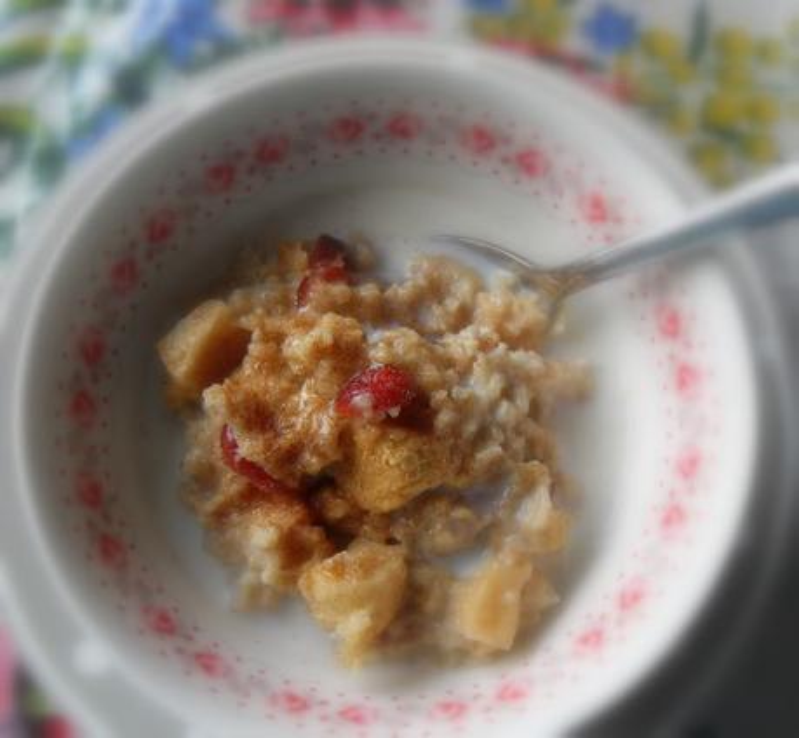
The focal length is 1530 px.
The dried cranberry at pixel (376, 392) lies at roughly 32cm from the camera.
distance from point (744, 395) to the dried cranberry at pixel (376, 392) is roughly 8cm
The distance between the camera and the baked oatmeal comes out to 32cm.
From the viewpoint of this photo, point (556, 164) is 35cm away.
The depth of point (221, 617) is 34cm.
